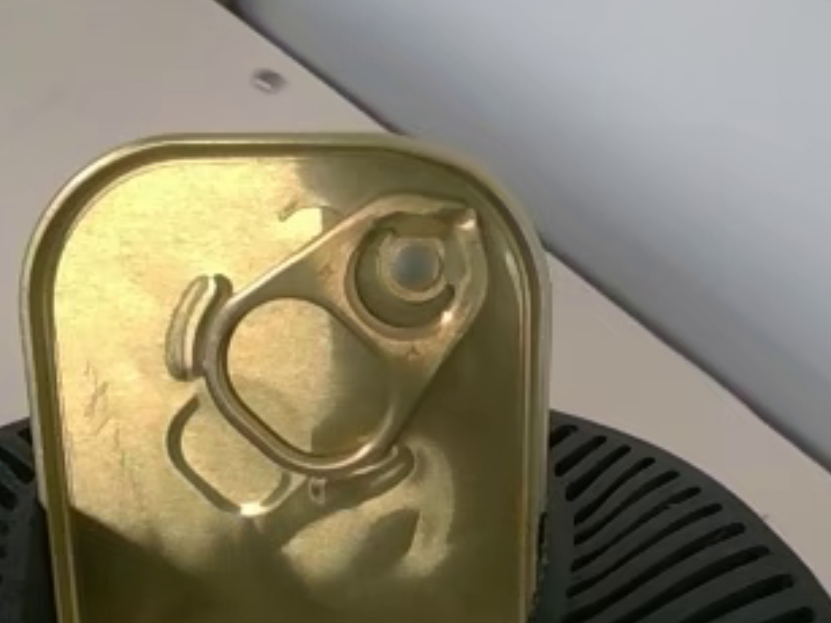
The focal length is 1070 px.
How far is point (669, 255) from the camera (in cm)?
43.8
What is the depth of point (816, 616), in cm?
8.6
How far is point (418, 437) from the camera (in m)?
0.10
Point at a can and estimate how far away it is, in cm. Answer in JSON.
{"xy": [285, 331], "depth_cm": 10.0}
